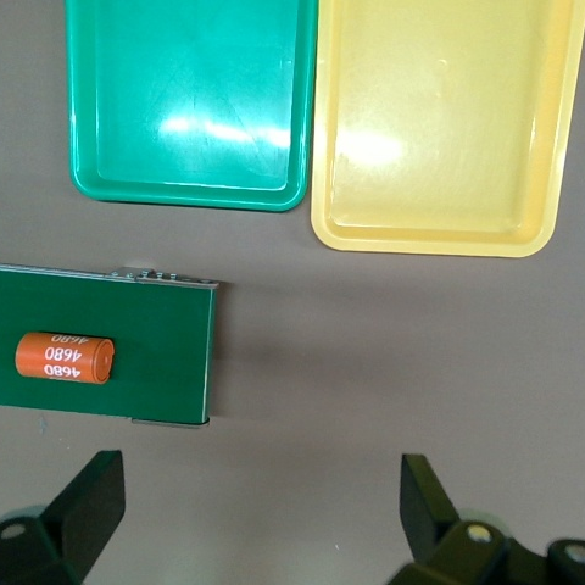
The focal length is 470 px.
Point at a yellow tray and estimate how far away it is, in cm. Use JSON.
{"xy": [445, 96], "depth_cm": 50.4}
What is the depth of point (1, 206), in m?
0.53
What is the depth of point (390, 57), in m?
0.50
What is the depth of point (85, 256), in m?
0.54
